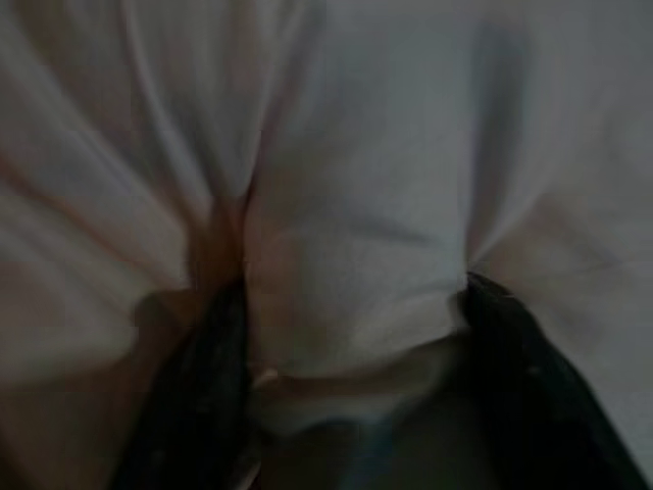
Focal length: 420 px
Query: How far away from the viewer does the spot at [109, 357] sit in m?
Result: 0.09
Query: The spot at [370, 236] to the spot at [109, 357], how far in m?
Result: 0.06
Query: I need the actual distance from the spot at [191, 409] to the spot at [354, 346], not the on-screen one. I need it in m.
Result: 0.03
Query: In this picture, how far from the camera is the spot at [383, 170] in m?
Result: 0.08
